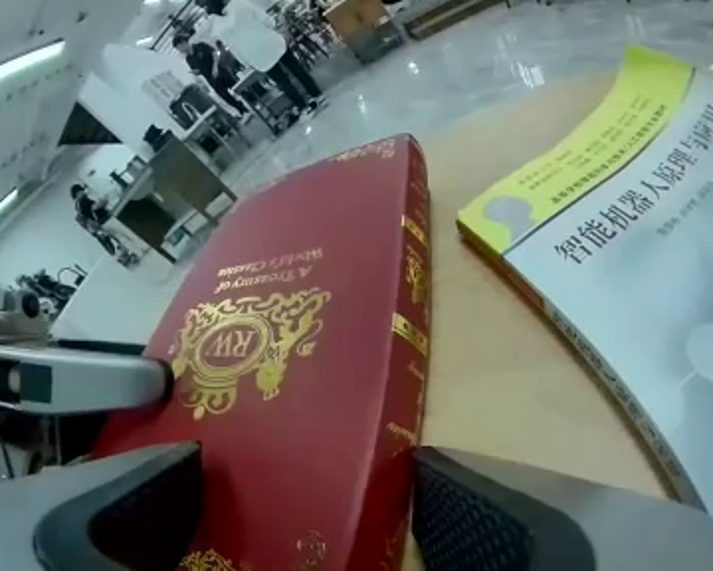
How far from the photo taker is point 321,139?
6.882ft

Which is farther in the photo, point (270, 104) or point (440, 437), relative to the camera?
point (270, 104)

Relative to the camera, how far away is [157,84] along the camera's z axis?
347.5 cm

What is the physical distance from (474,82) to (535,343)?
1706 mm

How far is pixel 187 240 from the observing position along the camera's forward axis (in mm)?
2678

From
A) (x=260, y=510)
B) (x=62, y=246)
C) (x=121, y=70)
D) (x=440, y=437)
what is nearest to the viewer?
(x=260, y=510)

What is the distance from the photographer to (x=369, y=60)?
114.30 inches

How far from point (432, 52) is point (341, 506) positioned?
2777mm

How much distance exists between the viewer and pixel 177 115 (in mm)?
3339

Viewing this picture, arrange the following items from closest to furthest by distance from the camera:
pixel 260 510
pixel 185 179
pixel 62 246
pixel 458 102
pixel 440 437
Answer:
pixel 260 510, pixel 440 437, pixel 458 102, pixel 185 179, pixel 62 246

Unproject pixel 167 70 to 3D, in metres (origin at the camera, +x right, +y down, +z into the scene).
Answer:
(-2.775, -3.455, 3.589)

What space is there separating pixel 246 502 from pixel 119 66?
5.494 m

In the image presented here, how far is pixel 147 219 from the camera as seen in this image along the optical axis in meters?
2.243

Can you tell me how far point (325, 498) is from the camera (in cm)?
7.1

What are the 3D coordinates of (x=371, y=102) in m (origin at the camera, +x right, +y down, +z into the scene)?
(0.142, -1.320, 2.034)

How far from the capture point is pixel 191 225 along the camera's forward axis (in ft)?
8.603

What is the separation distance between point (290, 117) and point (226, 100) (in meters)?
1.316

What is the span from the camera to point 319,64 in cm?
341.0

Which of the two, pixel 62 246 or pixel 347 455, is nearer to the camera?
pixel 347 455

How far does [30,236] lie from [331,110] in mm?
5036

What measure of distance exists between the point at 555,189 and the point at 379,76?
2.814m

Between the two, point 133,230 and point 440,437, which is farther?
point 133,230

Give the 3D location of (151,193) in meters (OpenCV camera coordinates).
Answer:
(-1.589, -0.766, 1.998)
